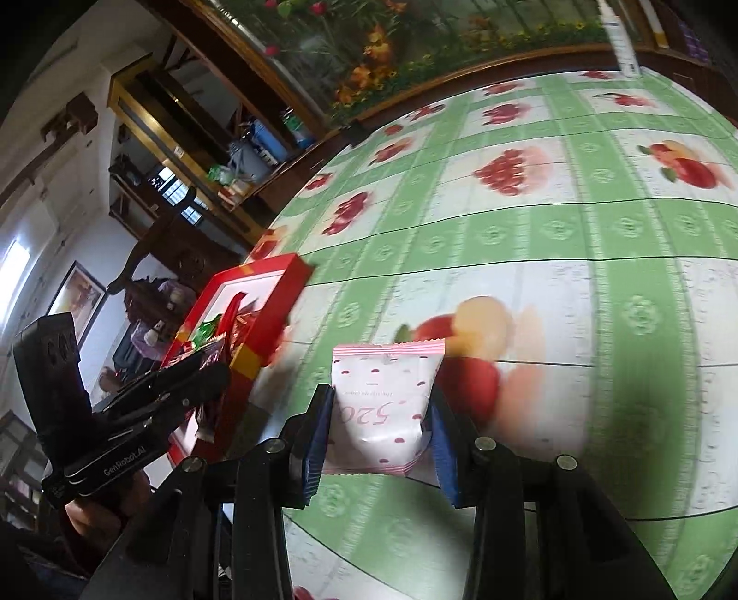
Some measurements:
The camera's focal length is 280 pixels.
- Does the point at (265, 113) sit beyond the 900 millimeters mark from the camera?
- Yes.
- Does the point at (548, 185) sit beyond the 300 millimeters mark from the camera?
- No.
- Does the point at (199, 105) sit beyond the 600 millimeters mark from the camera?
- Yes.
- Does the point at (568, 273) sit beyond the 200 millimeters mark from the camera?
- No.
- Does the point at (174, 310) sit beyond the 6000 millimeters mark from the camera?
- No.
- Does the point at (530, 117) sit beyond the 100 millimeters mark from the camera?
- Yes.
